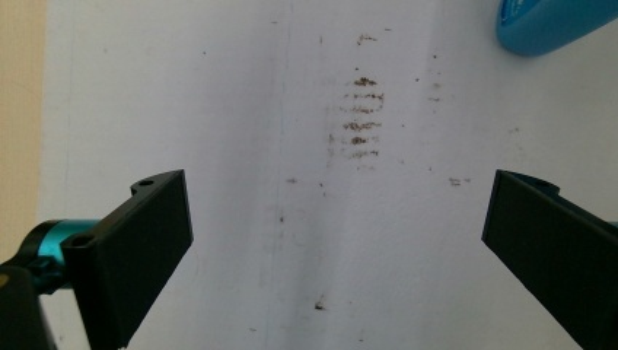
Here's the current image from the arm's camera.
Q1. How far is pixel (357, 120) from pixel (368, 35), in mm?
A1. About 65 mm apart.

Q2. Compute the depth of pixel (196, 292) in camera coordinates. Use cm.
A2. About 25.6 cm from the camera.

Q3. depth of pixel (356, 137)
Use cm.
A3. Looks like 24.4 cm.

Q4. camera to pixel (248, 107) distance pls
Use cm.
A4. 24.8 cm or so.

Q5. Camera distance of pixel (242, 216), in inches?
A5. 9.9 in, roughly.

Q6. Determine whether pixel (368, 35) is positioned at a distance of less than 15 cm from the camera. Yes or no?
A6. No.

